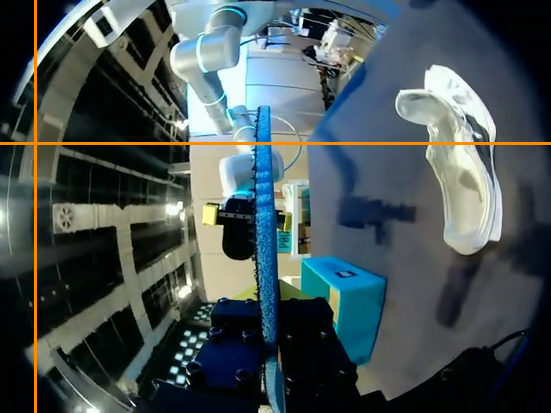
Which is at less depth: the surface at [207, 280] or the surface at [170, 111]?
It's the surface at [207, 280].
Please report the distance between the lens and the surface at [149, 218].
4.62 m from the camera.
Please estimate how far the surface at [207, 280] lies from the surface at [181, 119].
Around 6.17 m.
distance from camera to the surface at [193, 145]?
I'd say 1.99 m.
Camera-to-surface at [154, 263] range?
Looks like 4.68 m.
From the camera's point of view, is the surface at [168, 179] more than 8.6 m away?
Nope.
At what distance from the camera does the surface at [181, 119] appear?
The camera is 5.70 m from the surface at [181, 119].
